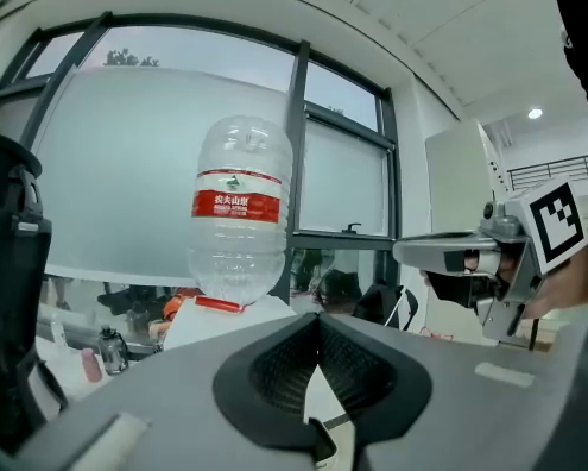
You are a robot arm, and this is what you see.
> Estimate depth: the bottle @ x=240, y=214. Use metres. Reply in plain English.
Looking through the camera, the bottle @ x=240, y=214 is about 0.341 m away.
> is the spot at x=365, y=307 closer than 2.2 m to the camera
yes
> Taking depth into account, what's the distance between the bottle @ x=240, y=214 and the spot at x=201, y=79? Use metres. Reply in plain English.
The bottle @ x=240, y=214 and the spot at x=201, y=79 sit about 1.081 m from each other.
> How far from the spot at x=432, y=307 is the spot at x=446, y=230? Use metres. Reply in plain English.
The spot at x=446, y=230 and the spot at x=432, y=307 sit about 0.535 m from each other.
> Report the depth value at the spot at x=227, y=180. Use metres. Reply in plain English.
From the lens, the spot at x=227, y=180 is about 0.337 m away.
